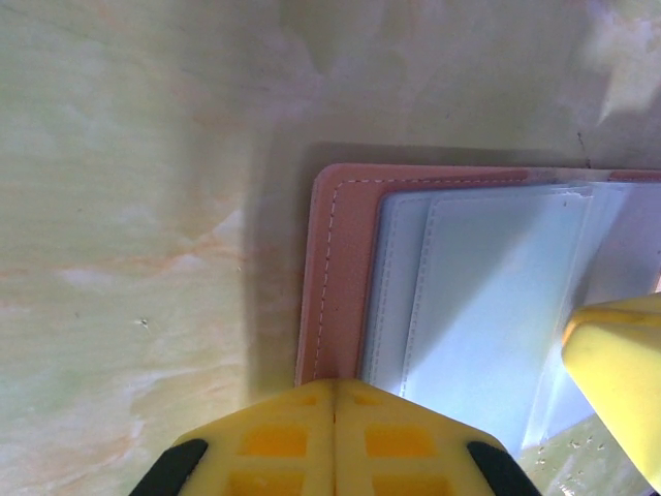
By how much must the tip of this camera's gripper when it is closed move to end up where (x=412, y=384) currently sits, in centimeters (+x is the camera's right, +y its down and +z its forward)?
(1.9, 0.3, 0.2)

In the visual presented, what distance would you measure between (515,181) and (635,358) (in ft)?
0.178

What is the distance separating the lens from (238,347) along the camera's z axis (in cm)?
8.1

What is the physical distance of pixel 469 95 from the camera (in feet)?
0.298

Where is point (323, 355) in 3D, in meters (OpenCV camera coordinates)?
(-0.001, 0.023, 0.087)

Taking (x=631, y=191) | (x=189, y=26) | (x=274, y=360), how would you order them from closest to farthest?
1. (x=189, y=26)
2. (x=274, y=360)
3. (x=631, y=191)

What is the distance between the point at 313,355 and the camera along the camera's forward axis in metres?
0.087

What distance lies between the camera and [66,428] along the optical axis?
0.069 m

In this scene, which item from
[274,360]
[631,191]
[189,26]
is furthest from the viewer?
[631,191]

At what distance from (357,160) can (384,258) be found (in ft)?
0.067

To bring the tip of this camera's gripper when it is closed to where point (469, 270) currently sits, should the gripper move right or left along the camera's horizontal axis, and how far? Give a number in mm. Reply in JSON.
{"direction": "right", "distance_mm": 31}

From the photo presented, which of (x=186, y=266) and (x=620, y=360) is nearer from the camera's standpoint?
(x=186, y=266)

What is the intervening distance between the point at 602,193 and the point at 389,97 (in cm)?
7.4

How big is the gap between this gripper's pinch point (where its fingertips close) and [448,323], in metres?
0.030

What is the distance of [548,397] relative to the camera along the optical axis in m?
0.142

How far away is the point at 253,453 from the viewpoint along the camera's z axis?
0.225 ft

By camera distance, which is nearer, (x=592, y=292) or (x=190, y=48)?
(x=190, y=48)

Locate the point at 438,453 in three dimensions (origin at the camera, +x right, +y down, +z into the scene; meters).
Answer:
(0.017, 0.032, 0.062)

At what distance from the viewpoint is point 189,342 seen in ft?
0.248

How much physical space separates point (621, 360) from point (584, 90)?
0.073 m

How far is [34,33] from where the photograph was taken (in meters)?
0.051

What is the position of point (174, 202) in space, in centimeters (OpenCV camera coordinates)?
(-2.6, -0.7, 6.6)

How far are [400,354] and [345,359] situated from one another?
0.043ft

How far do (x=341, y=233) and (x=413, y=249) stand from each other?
0.054 feet

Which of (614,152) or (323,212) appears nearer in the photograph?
(323,212)

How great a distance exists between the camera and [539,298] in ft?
0.372

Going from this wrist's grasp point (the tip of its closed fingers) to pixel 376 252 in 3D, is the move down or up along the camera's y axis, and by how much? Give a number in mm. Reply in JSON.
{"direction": "up", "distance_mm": 29}
